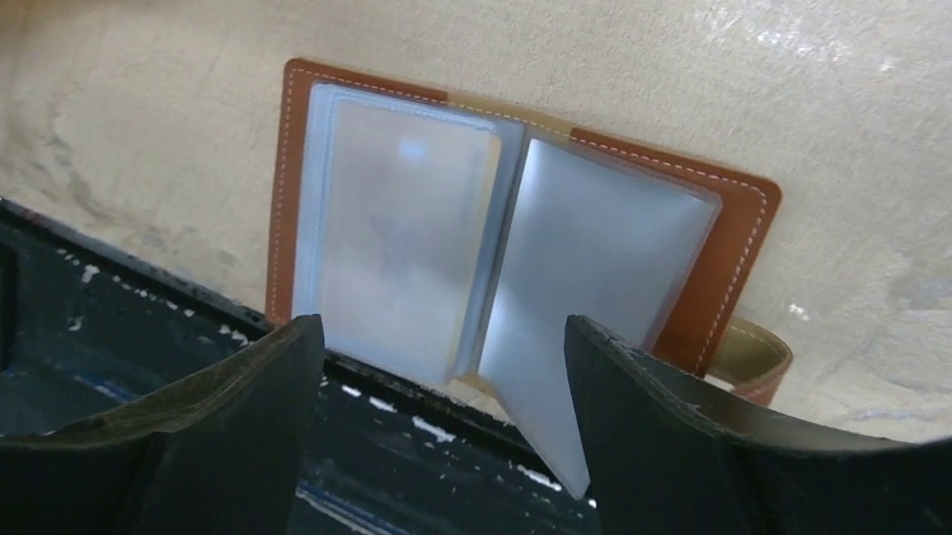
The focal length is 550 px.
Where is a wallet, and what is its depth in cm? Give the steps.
Position in the image: (477, 220)
Edges: (271, 221), (784, 369)
Size in pixels = sqrt((784 - 271)^2 + (369 - 221)^2) = 534 px
Physical size: about 17.8 cm
Depth = focal length * physical size / size in pixels = 550 * 17.8 / 534 = 18.3 cm
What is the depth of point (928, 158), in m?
0.149
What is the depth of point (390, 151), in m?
0.178
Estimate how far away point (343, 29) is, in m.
0.182
